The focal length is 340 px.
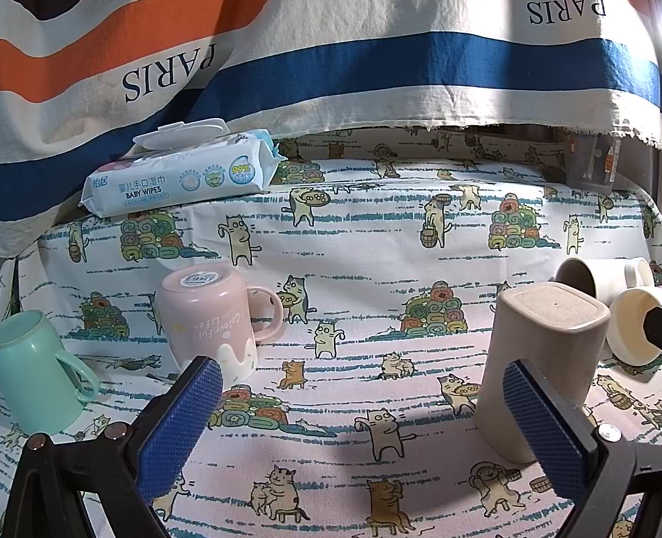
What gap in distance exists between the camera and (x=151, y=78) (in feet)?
0.90

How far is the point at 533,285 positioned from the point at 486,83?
26.3cm

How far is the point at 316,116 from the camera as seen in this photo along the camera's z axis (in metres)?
0.36

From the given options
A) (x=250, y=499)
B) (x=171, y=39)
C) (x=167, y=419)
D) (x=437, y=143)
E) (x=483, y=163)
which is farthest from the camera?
(x=437, y=143)

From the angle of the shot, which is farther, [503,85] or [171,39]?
[503,85]

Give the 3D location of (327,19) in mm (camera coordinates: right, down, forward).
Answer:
(-10, -268, 288)

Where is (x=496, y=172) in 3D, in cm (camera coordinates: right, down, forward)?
(22.6, -13.3, 40.5)

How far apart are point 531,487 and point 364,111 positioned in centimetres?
38.1

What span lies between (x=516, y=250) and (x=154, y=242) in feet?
1.29

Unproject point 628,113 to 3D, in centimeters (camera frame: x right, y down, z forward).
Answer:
(33.1, -17.6, 23.2)

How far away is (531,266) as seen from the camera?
0.34 metres

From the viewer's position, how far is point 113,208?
28.1cm

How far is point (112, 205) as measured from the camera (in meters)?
0.28

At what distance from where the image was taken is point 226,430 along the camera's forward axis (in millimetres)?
217

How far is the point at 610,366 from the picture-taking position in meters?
0.23

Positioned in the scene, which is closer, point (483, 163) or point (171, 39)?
point (171, 39)

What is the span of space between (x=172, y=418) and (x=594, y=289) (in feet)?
1.40

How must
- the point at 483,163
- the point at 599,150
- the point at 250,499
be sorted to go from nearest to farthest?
the point at 250,499, the point at 599,150, the point at 483,163

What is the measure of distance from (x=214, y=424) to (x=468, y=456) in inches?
7.18

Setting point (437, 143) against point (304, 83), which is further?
point (437, 143)

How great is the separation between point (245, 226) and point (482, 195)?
9.59 inches

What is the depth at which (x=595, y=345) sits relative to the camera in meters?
0.14

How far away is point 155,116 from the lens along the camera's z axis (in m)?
0.32
